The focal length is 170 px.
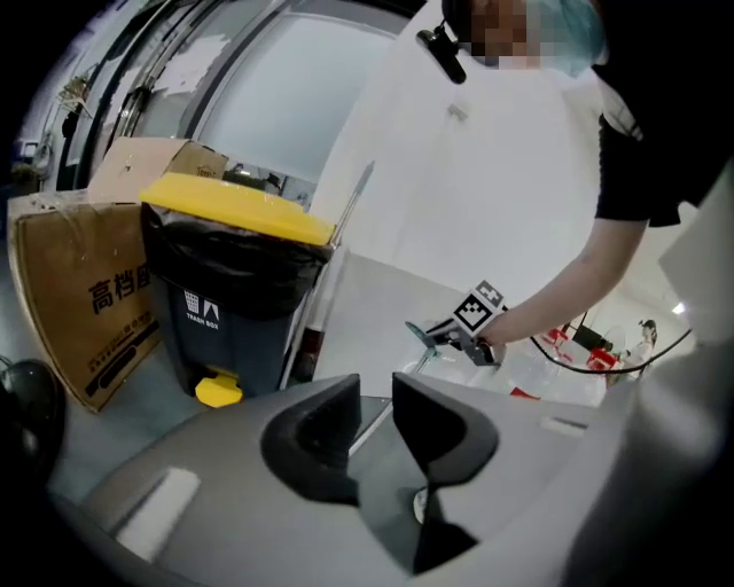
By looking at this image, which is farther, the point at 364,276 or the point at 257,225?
the point at 364,276

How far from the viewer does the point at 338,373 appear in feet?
1.779

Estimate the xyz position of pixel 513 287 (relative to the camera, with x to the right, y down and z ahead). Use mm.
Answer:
(819, -23, 821)

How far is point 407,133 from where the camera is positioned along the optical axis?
1.589 feet

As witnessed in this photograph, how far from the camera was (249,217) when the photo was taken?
0.590 feet

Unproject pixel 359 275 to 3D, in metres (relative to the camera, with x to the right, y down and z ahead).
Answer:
(-0.025, -0.040, 0.436)

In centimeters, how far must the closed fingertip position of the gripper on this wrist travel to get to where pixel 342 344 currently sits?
41.7

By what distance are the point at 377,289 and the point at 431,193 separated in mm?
441

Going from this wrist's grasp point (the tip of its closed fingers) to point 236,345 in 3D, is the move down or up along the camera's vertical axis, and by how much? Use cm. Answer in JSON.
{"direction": "down", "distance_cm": 5.3}

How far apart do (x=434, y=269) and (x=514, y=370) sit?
2.073ft

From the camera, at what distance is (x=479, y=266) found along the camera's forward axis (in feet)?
2.389

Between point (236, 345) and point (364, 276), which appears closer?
point (236, 345)

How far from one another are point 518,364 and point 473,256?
0.558 m

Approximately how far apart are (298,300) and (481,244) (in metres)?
0.778

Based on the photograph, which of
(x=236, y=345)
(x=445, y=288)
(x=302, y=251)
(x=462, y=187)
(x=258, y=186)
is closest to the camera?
(x=302, y=251)

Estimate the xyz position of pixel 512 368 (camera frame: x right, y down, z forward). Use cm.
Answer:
(68.9, 37.5, 65.5)

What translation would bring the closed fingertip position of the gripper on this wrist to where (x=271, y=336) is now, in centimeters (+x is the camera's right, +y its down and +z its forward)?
(-19.4, 3.3, 18.7)

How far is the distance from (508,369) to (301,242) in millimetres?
1004

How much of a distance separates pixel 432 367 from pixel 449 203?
0.656m

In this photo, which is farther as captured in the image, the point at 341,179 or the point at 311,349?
the point at 311,349

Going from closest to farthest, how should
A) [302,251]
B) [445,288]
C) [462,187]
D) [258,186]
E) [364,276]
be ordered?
[302,251]
[364,276]
[445,288]
[462,187]
[258,186]

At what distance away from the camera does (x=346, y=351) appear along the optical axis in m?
0.516

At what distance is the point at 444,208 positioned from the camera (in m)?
0.609

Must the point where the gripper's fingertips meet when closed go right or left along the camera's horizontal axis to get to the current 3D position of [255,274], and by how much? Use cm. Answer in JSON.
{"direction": "left", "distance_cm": 16.9}

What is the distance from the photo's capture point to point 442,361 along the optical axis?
0.629 metres

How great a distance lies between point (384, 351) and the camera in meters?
0.540

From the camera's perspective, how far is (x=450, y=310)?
526mm
